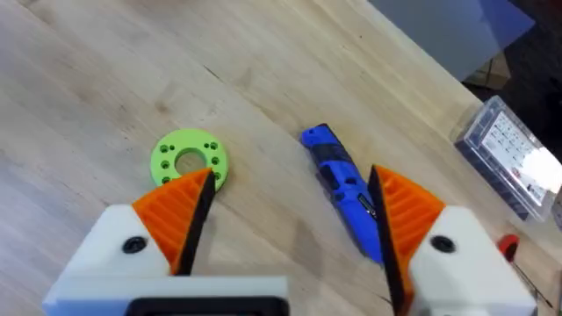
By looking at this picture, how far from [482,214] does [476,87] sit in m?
1.44

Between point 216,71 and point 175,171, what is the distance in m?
0.16

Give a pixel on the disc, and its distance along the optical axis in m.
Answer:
[189,160], 0.398 m

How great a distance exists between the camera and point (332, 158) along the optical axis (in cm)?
43.0

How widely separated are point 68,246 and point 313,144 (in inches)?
12.06

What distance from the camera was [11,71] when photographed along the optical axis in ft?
1.19

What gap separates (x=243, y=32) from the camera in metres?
0.48

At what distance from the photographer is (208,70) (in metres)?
0.45

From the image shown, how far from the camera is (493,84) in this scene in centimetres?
169.4

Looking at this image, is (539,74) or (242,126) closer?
(242,126)

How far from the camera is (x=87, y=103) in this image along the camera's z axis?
0.38 meters

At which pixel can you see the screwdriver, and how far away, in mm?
(347, 188), 420 mm

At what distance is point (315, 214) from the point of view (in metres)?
0.44

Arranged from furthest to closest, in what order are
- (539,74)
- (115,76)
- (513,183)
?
(539,74) → (513,183) → (115,76)

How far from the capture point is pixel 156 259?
0.12m

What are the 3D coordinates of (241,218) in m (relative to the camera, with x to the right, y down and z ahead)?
(-0.054, 0.081, 0.404)

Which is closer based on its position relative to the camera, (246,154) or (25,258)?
(25,258)

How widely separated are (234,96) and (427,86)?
351 mm

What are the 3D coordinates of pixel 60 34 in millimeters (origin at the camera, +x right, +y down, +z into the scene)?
(-275, -146, 392)
